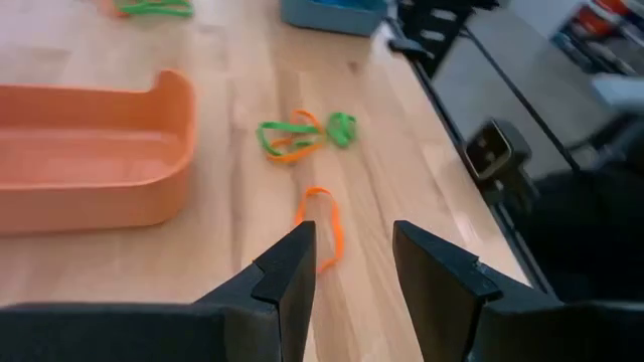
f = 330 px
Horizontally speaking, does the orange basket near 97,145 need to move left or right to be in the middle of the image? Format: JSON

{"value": "right"}

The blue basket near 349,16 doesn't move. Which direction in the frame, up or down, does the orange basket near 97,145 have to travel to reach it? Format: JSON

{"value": "up"}

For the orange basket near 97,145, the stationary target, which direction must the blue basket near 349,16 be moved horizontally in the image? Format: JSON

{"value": "left"}

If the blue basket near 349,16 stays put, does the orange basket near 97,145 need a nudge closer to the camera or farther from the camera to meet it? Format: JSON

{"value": "farther"}

